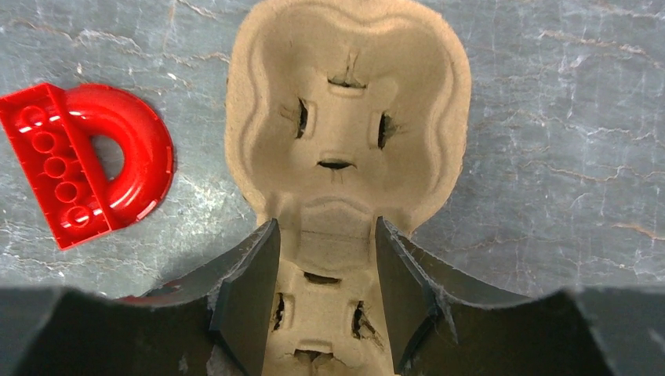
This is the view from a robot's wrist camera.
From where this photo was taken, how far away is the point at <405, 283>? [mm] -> That's 91 mm.
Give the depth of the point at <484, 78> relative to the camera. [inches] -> Its depth is about 9.1 in.
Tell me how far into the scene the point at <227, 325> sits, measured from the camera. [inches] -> That's 2.9 in.
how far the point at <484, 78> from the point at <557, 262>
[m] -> Approximately 0.141 m.
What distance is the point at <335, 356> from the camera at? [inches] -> It's 7.4 in away.
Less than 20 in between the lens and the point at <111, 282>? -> Yes
